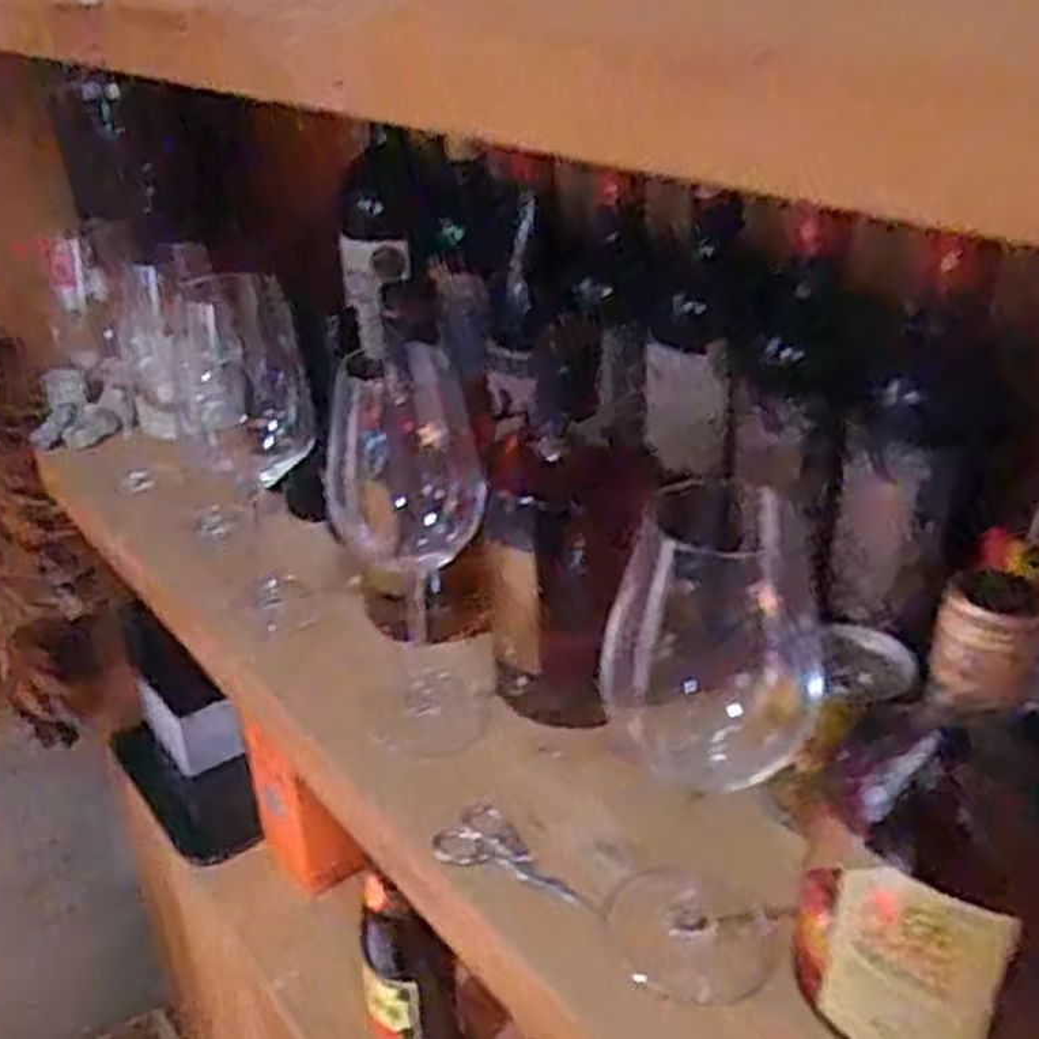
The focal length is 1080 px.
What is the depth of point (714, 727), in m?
0.40
